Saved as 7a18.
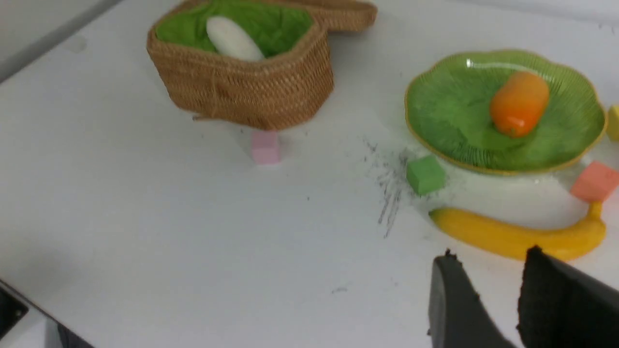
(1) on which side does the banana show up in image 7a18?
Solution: right
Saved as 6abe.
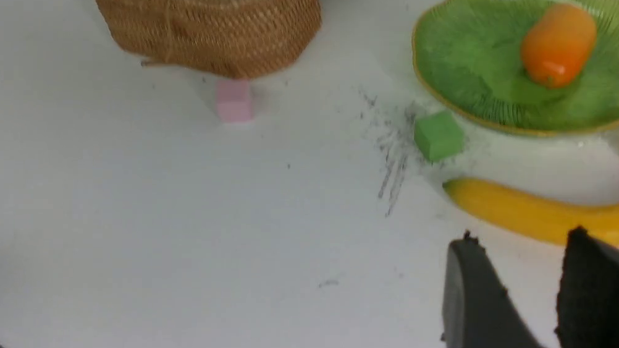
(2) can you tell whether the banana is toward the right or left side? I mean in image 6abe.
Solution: right
